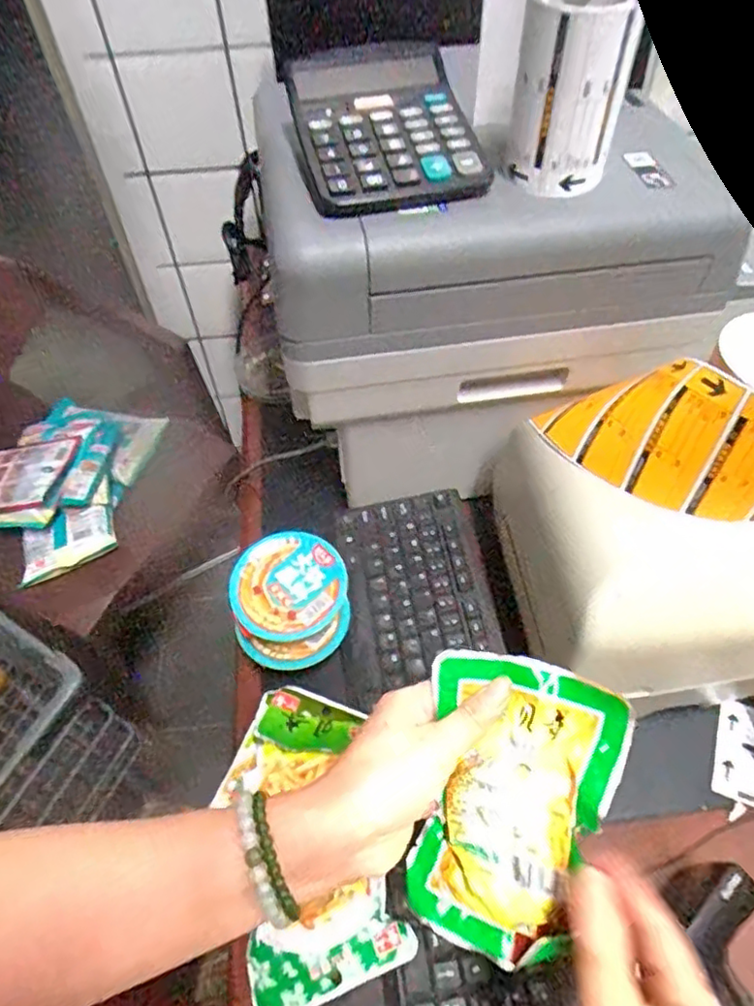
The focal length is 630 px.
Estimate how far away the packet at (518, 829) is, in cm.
31.6
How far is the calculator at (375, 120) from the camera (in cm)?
43.9
